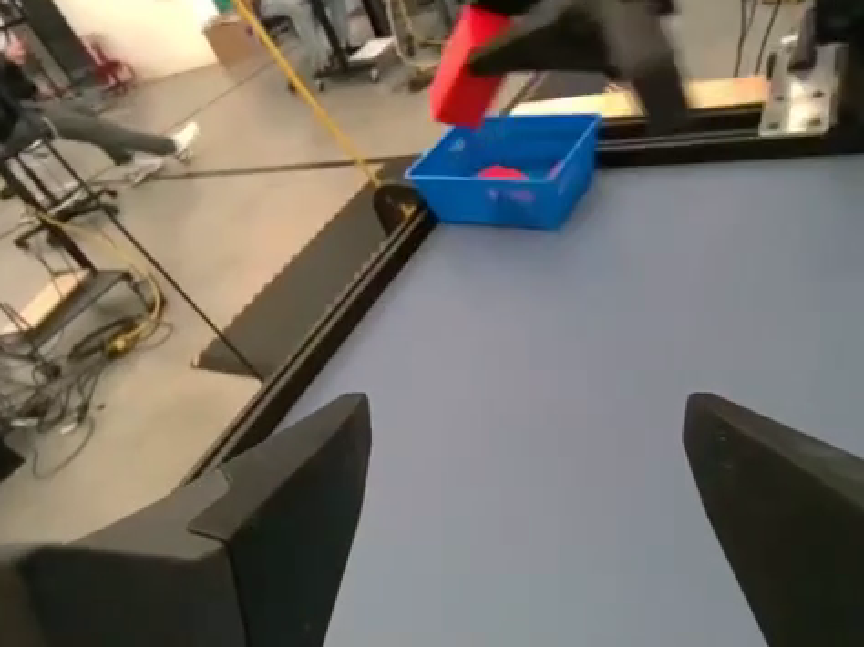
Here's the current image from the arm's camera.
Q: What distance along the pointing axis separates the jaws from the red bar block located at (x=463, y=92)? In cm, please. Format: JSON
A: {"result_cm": 24.5}
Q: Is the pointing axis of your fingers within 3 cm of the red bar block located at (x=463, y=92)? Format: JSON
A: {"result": false}
